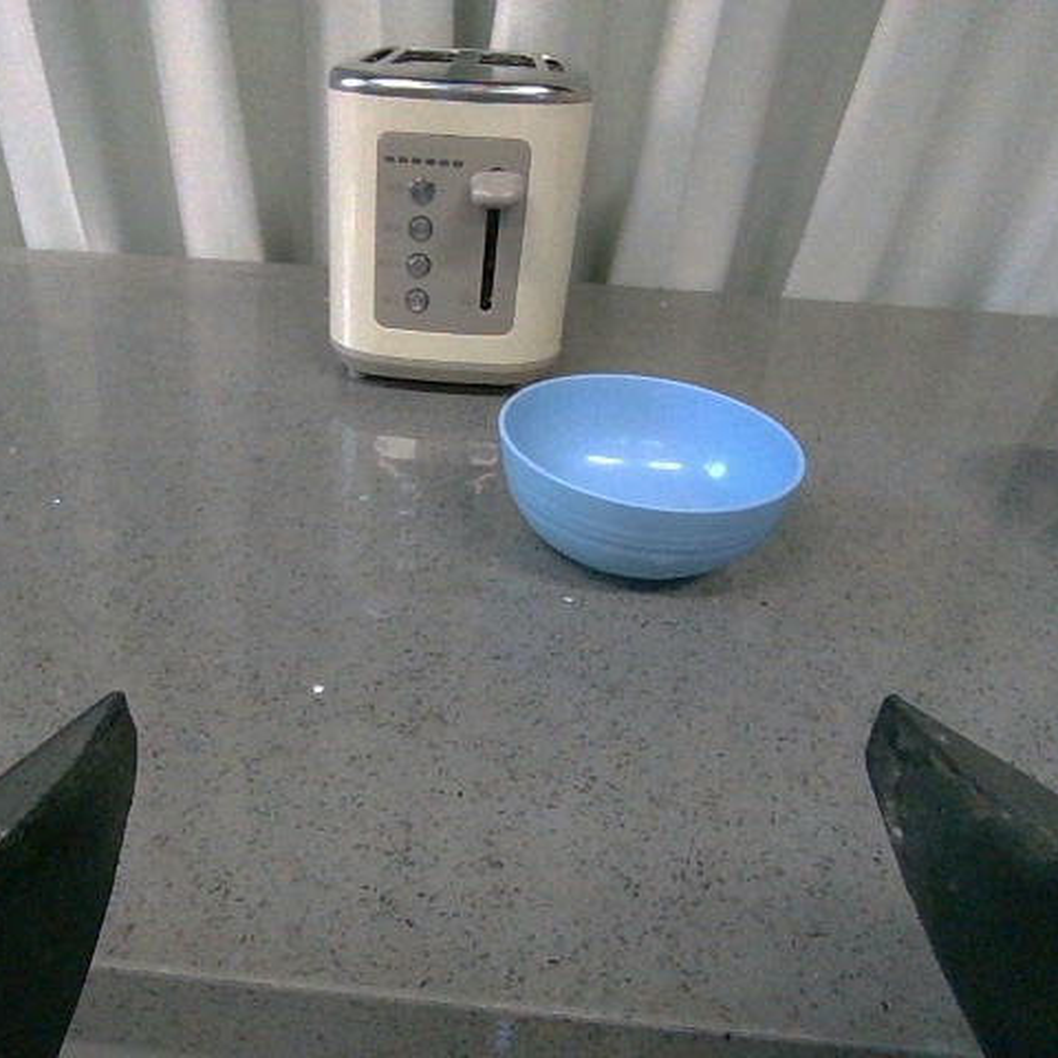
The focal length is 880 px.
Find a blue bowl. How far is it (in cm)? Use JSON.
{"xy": [655, 479], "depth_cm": 45.5}
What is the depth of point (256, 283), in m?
0.78
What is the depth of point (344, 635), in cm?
35.8
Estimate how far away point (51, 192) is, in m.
0.80
